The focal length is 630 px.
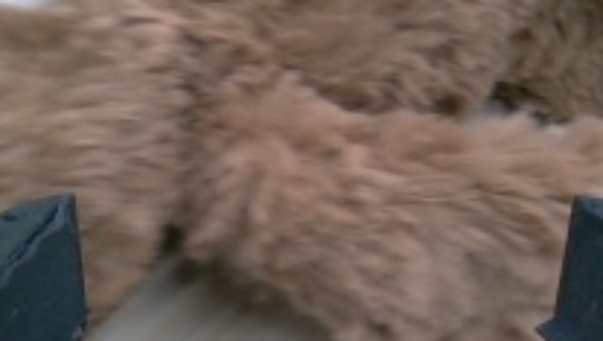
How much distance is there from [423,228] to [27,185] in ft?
0.315

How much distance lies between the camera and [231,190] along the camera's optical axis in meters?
0.166

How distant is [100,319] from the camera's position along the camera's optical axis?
0.168m

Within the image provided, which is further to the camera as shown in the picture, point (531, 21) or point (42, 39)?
point (531, 21)

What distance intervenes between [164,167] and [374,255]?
2.31 inches

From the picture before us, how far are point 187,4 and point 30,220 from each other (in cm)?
9.7

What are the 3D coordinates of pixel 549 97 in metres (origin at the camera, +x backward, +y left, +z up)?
(-0.222, -0.084, 0.025)

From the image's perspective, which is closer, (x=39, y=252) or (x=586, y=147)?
(x=39, y=252)

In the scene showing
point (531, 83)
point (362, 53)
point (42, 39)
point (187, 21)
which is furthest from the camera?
point (531, 83)

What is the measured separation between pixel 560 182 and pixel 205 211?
8.9 cm

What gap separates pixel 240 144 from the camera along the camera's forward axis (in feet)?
0.551

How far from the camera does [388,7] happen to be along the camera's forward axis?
0.620 ft

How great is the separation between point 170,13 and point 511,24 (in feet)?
0.350

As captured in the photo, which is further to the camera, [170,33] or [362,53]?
[362,53]

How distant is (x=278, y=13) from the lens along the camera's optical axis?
179 millimetres

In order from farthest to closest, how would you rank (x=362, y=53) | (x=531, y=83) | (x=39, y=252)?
(x=531, y=83)
(x=362, y=53)
(x=39, y=252)

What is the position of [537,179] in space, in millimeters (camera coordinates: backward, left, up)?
(-154, -56, -2)

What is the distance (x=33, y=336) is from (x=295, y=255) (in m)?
0.088

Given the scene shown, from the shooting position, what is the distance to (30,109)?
147 millimetres

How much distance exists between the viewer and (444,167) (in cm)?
16.1

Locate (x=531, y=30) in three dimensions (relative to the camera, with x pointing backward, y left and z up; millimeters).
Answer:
(-209, -73, 44)

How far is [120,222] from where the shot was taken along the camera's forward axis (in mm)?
160

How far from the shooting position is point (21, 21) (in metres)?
0.144
